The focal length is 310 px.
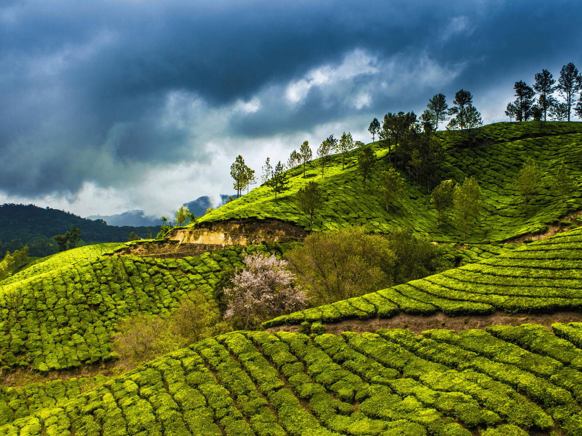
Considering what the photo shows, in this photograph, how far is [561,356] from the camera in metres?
17.0

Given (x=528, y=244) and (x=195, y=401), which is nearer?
(x=195, y=401)

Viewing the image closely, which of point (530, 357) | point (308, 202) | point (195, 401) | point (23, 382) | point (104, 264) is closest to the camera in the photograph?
point (530, 357)

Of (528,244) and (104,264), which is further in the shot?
(104,264)

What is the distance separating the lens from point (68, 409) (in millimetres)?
25583

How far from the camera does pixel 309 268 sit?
43553mm

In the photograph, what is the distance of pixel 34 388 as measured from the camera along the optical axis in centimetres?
3827

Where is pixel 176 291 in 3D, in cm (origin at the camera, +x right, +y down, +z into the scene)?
(-1849, 1199, 5188)

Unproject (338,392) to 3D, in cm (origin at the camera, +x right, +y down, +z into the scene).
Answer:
(297, 1084, 1943)

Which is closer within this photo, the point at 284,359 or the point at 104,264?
the point at 284,359

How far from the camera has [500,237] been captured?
225ft

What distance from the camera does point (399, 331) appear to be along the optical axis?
2321 cm

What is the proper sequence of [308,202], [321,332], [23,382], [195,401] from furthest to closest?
[308,202] > [23,382] > [321,332] > [195,401]

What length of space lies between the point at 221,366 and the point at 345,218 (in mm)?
58716

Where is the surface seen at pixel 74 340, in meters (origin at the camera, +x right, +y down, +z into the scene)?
(-29.10, 16.64, 43.46)

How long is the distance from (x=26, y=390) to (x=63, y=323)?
31.0 ft

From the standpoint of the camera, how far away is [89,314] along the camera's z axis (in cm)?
4710

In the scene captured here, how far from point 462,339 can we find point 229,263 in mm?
43685

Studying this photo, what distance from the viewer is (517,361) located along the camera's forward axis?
17549 mm

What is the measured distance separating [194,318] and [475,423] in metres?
30.7

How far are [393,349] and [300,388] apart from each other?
694 cm

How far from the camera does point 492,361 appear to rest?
18410 mm

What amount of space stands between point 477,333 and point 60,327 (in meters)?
51.8
